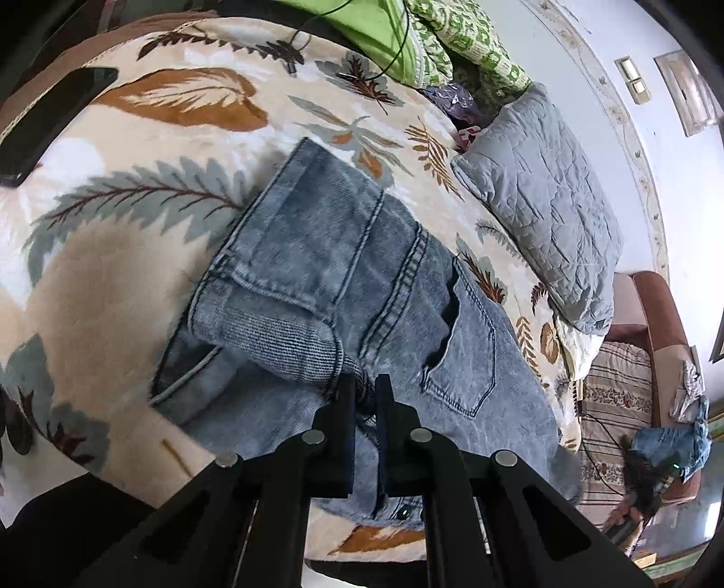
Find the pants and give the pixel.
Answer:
[344, 289]

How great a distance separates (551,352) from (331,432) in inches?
25.99

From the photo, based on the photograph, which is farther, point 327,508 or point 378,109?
point 378,109

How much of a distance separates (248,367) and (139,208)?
0.372ft

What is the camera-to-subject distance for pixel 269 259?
5.13 inches

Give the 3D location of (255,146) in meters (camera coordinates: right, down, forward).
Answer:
(-0.081, -0.128, 0.177)

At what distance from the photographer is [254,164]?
0.564 ft

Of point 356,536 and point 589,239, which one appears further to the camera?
point 589,239

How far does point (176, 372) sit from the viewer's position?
0.340 ft

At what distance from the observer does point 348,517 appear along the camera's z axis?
0.145 metres

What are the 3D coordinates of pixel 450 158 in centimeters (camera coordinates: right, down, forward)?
(16.6, -28.6, 44.4)

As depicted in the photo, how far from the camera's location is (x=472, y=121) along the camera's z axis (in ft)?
1.735

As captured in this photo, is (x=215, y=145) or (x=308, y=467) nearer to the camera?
(x=308, y=467)

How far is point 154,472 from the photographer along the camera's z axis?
0.095 meters

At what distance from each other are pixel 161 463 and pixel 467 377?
0.229 meters

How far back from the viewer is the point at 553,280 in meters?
0.547

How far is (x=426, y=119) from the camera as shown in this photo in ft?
1.413

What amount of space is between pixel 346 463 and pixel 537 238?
0.596 m
